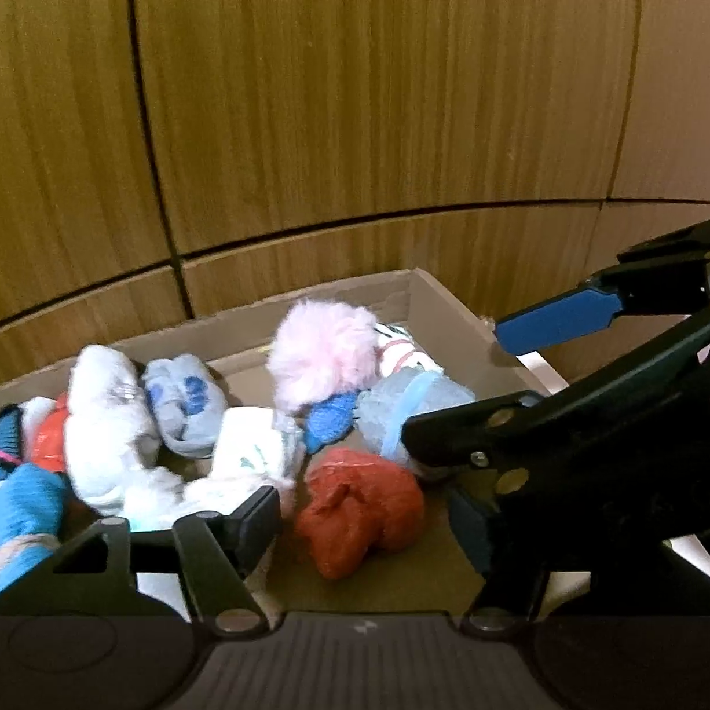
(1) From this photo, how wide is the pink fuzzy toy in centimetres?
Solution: 5.2 centimetres
